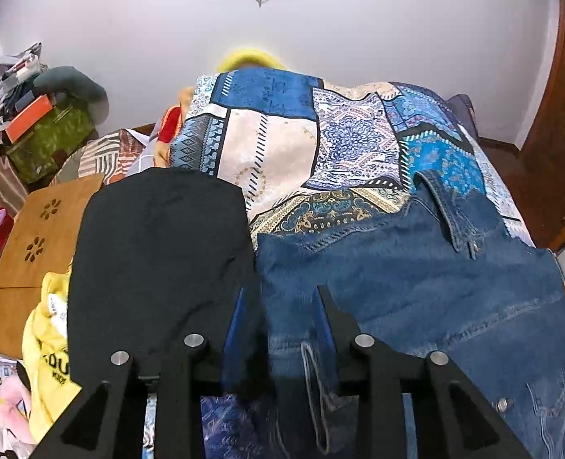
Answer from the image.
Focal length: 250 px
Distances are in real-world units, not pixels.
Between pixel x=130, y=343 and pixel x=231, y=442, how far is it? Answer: 6 inches.
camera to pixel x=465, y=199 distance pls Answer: 12 inches.
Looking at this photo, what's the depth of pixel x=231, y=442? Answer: 7 inches.
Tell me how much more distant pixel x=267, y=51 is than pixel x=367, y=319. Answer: 32 inches.
